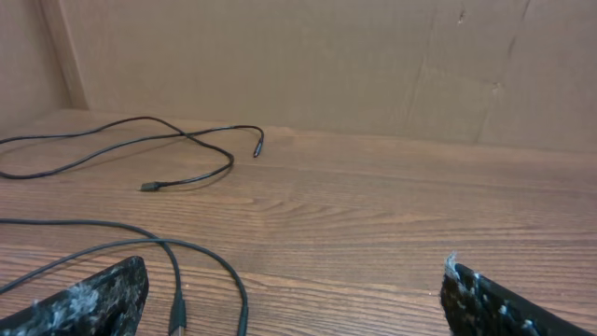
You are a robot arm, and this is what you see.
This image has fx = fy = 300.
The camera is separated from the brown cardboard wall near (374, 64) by 55.7 centimeters.
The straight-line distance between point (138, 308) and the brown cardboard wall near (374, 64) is 55.5 centimeters.
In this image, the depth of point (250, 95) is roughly 60.7 centimeters.
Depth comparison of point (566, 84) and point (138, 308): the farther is point (566, 84).
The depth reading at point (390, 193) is 43.6 centimeters.
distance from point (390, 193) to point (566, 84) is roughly 41.4 centimeters
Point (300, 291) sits 28.5 centimeters from the camera.
